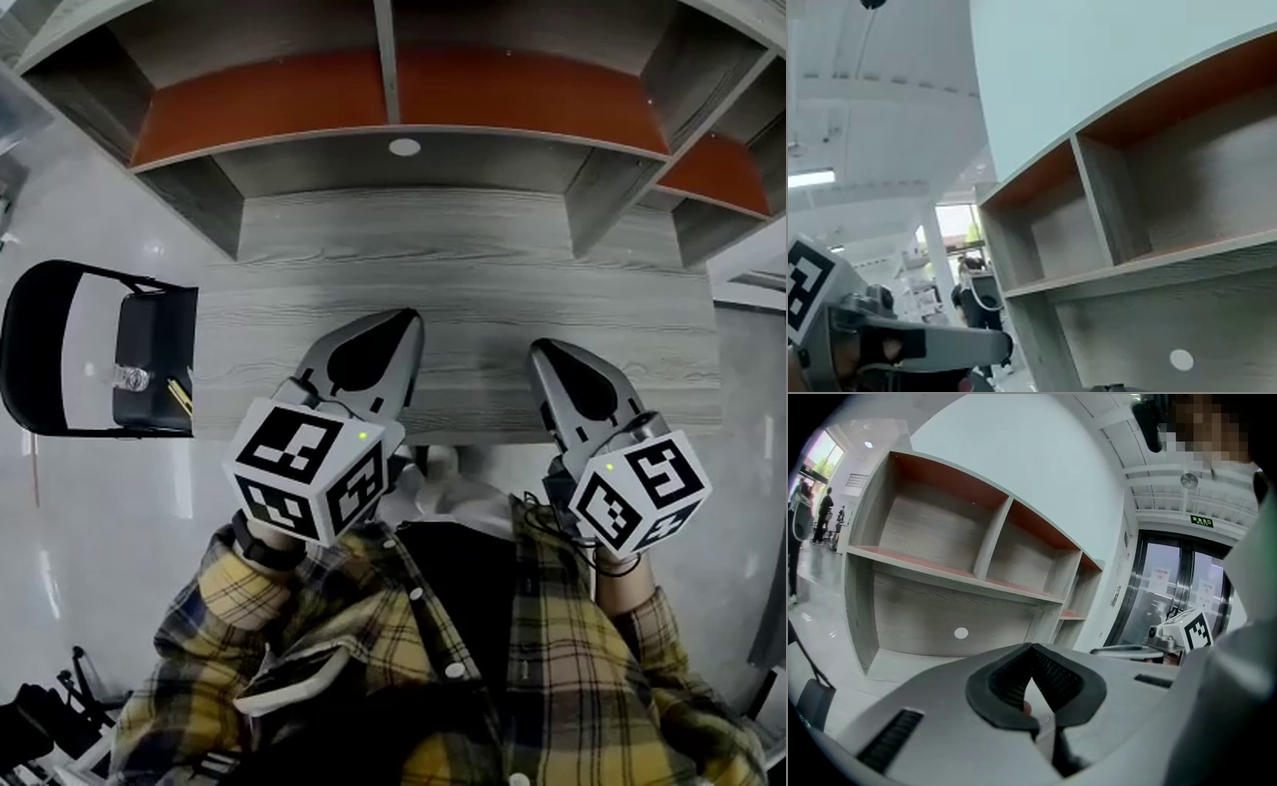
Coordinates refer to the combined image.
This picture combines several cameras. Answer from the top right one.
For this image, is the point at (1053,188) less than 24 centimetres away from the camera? no
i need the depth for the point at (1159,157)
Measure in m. 0.40 metres
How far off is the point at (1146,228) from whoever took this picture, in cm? 41 centimetres
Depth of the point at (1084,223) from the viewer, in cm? 53 centimetres
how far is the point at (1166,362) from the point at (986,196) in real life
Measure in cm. 52 centimetres
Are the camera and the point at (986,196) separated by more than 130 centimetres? no
